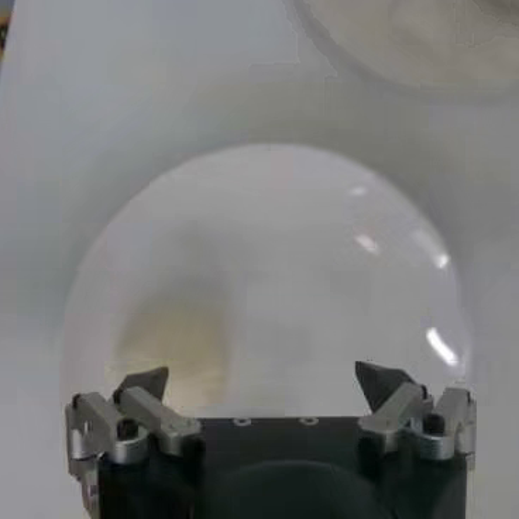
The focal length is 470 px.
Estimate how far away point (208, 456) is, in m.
0.149
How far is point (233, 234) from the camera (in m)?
0.350
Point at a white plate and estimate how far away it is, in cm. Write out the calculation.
Pixel: (265, 274)
Opposite edges: (76, 280), (456, 280)
Size in the image = 456 - 76 = 380 px
Real size ≈ 28.3 cm
Distance from the camera = focal length × real size / size in the image = 470 × 28.3 / 380 = 35.0 cm
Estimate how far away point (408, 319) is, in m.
0.372
